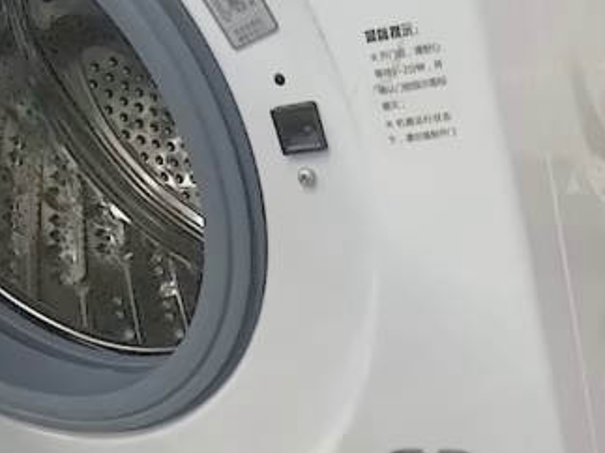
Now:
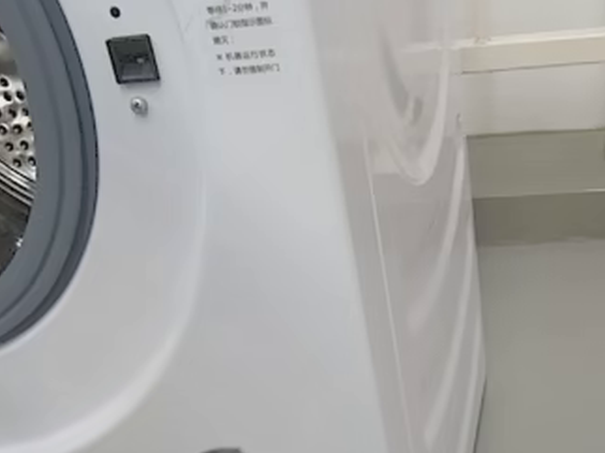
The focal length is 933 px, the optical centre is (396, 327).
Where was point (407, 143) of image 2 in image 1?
[604, 184]
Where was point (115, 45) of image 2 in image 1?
[280, 115]
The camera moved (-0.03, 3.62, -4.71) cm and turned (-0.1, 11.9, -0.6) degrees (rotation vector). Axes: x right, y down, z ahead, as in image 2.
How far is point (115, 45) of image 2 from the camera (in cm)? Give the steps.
Match in image 1: (280, 115)
Lens distortion: small
Corrected for the turn = (280, 115) rotated by (0.1, -11.9, 0.6) degrees = (77, 100)
Parallax in y = 100 - 45 = 55 px
Pixels from centre = 100 - 327 = -227 px
Depth = (focal length * move down - pixels from centre * move ahead) / parallax = (933 * 3.62 - (-227) * (-4.71)) / 55 = (3377.46 - 1069.17) / 55 = 2308.29 / 55 = 42.0 cm
